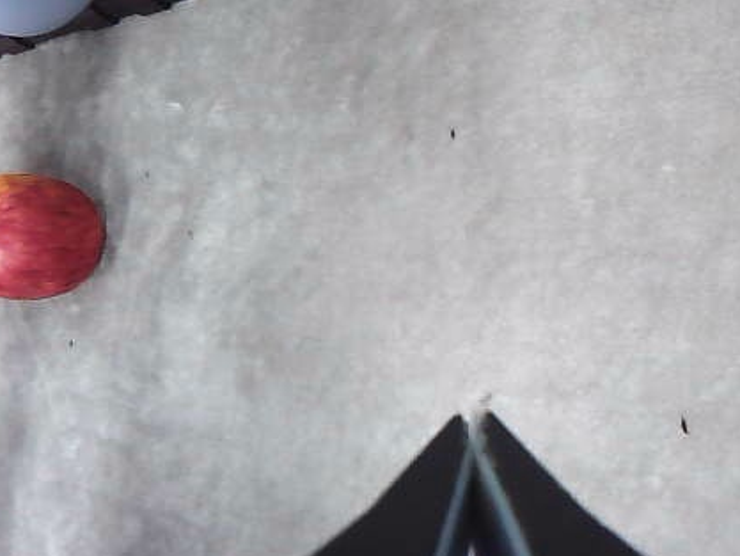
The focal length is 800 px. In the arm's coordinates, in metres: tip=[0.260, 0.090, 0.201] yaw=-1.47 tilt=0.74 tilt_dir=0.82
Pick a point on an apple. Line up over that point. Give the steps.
Apple: pixel (31, 228)
Going straight down, the gripper lands at: (738, 423)
Gap right in the image ≈ -0.366 m
Gap up in the image ≈ 0.099 m
Image right, in the arm's axes = (cos(yaw), sin(yaw)) = (cos(-1.47), sin(-1.47)) = (0.101, -0.995)
Image up, in the arm's axes = (-sin(yaw), cos(yaw)) = (0.995, 0.101)
Move = gap right × image right + gap up × image up = -0.366 × (0.101, -0.995) + 0.099 × (0.995, 0.101) = (0.062, 0.374) m
Goal = tip + move = (0.260, 0.090) + (0.062, 0.374) = (0.322, 0.464) m
Distance to move = √(0.062² + 0.374²) = 0.379 m
Lined up already (within 0.02 m)? 0.379 ≥ 0.02, so no
